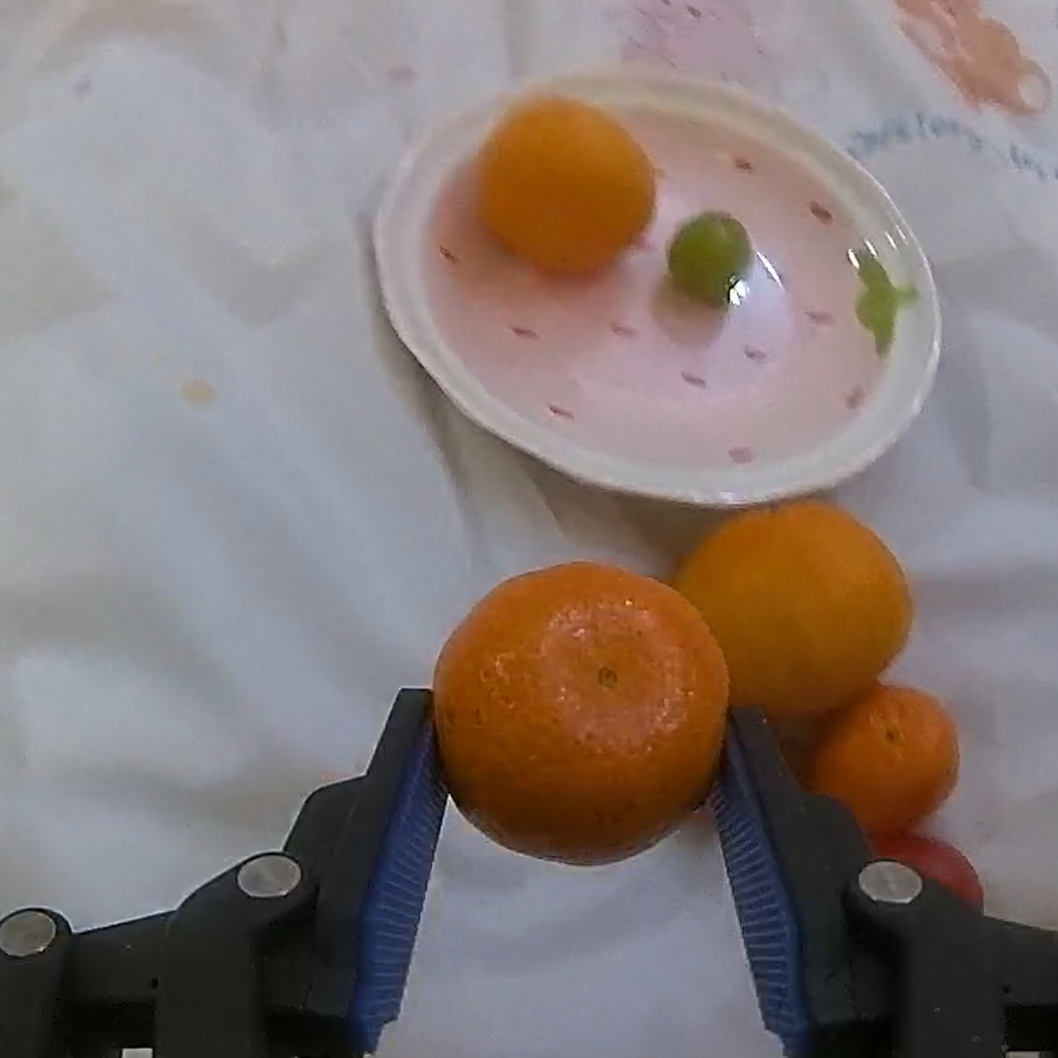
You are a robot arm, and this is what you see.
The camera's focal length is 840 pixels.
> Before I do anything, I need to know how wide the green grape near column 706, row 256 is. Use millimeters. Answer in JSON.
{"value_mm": 30}
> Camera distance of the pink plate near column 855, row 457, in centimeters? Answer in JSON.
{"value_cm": 24.5}
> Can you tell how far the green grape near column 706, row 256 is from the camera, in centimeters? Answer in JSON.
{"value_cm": 27.8}
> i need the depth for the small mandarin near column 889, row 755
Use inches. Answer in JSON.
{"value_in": 7.9}
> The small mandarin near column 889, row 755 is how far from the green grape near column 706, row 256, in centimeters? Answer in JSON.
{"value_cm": 17.5}
